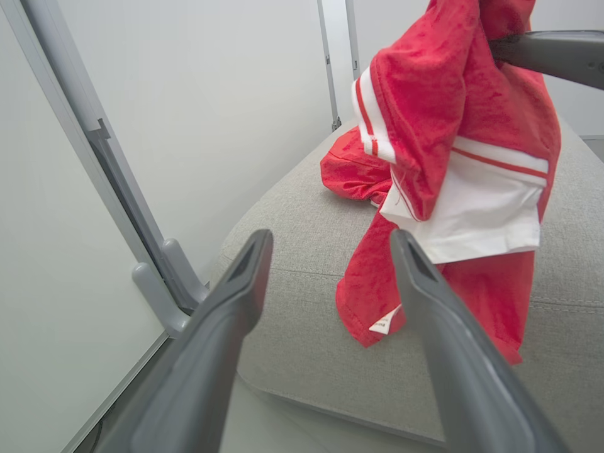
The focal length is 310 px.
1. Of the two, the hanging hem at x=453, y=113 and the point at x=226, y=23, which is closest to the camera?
the hanging hem at x=453, y=113
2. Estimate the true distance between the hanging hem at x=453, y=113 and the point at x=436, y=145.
1.9 cm
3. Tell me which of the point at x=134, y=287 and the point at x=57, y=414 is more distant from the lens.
the point at x=134, y=287
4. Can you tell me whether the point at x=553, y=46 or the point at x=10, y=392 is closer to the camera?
the point at x=553, y=46
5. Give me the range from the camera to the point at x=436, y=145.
16.4 cm
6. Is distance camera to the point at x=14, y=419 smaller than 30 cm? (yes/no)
no
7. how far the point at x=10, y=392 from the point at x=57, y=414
8.8 cm
